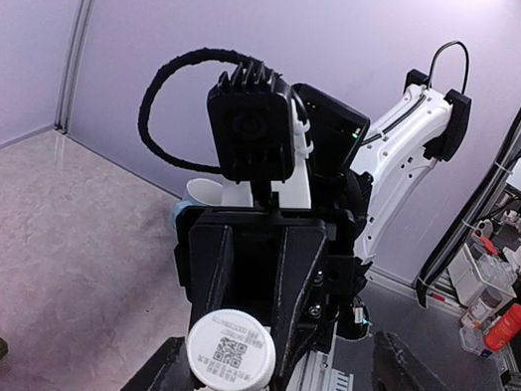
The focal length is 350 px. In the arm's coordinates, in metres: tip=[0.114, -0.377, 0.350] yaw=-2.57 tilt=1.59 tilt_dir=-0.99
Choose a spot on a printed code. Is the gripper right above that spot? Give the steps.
Printed code: at (231, 351)
Spot straight below the gripper: (279, 355)
Gap right in the picture: about -0.013 m
Gap up in the picture: about 0.000 m
Picture right, in the arm's axes = (cos(yaw), sin(yaw)) = (cos(-2.57), sin(-2.57)) = (-0.841, -0.541)
Picture up, in the arm's axes = (-sin(yaw), cos(yaw)) = (0.541, -0.841)
Move = gap right * picture right + gap up * picture up = -0.013 * (-0.841, -0.541) + 0.000 * (0.541, -0.841) = (0.011, 0.007) m
New position = tip + move = (0.114, -0.377) + (0.011, 0.007) = (0.125, -0.370) m
Length of the move = sqrt(0.011^2 + 0.007^2) = 0.013 m
Lined up (within 0.02 m)? 0.013 < 0.02, so yes
